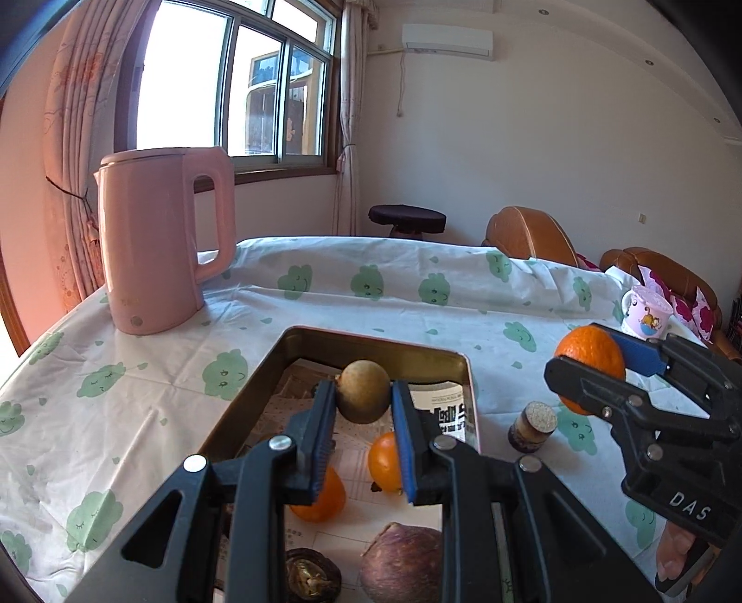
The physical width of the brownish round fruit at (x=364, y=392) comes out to 0.022 metres.
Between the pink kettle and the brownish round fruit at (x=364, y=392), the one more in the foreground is the brownish round fruit.
